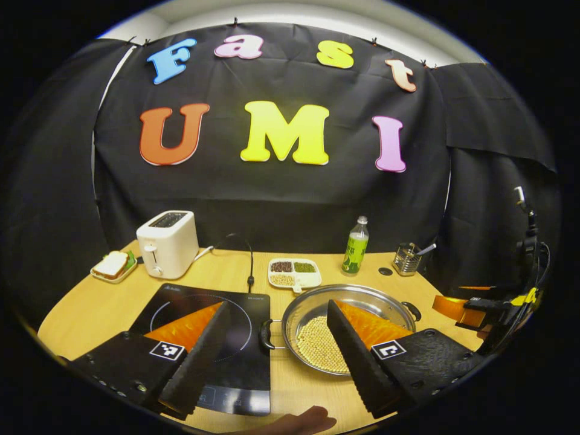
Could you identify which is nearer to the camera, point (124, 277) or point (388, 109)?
point (124, 277)

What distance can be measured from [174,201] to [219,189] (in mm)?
196

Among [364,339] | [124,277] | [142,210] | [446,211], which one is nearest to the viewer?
[364,339]

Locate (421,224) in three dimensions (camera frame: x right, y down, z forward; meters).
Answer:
(0.660, 0.036, 0.808)

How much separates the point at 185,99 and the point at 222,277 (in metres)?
0.80

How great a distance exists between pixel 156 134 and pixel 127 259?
0.56 m

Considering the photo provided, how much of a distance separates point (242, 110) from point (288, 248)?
0.67m

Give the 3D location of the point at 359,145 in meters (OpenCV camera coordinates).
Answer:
(0.291, -0.337, 0.715)

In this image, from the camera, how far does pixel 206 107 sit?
0.60 metres

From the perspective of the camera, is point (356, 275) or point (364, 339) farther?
point (356, 275)

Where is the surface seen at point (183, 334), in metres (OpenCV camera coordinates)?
(-0.061, 0.077, 0.080)

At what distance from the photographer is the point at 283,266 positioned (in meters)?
0.56

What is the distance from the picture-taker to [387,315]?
326mm

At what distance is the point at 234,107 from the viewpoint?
62.5 centimetres

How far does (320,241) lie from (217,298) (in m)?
0.54

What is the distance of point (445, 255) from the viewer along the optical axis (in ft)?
2.28

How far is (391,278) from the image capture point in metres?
0.53

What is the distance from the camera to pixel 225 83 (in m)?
0.58

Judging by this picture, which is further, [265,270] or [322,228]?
[322,228]

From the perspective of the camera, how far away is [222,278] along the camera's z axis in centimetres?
49.1

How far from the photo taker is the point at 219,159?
2.211ft

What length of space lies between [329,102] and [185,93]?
0.61 m

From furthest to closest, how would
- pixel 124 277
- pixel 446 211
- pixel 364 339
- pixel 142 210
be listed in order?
pixel 446 211 > pixel 142 210 > pixel 124 277 > pixel 364 339
